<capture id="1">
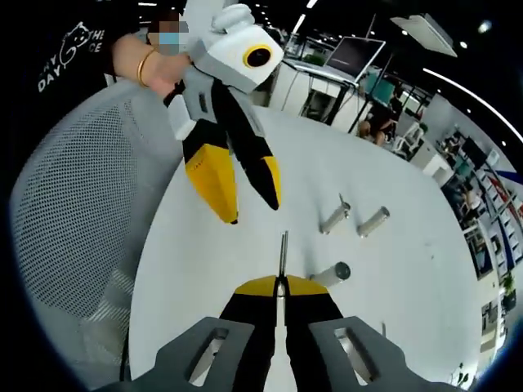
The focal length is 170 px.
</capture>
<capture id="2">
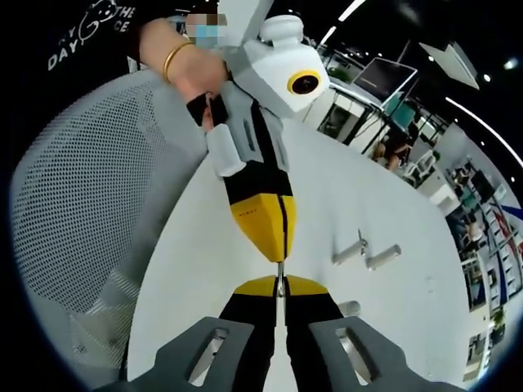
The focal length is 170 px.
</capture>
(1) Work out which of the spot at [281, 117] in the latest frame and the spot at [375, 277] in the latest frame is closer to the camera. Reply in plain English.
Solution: The spot at [281, 117] in the latest frame, by the look of it.
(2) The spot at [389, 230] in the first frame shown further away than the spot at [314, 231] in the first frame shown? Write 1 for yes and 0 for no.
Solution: 1
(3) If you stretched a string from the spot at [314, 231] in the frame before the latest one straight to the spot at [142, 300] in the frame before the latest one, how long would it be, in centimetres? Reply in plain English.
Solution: Somewhere around 24.2 cm.
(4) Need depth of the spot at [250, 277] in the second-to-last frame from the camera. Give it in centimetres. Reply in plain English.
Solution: Depth: 17.9 cm.
